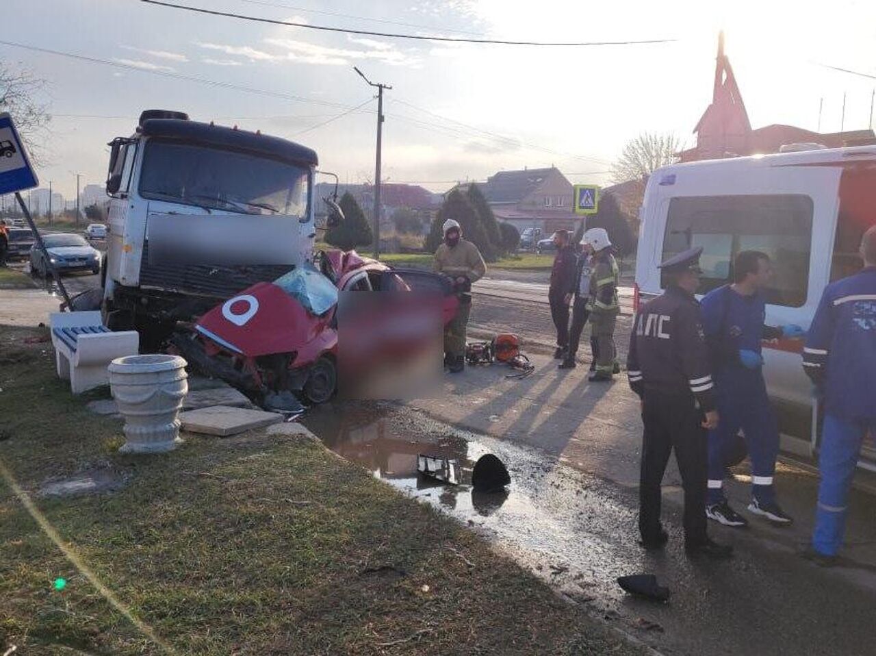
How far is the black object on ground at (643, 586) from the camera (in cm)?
363.1
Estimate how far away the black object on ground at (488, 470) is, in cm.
525.4
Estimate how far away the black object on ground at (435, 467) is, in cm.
559.0
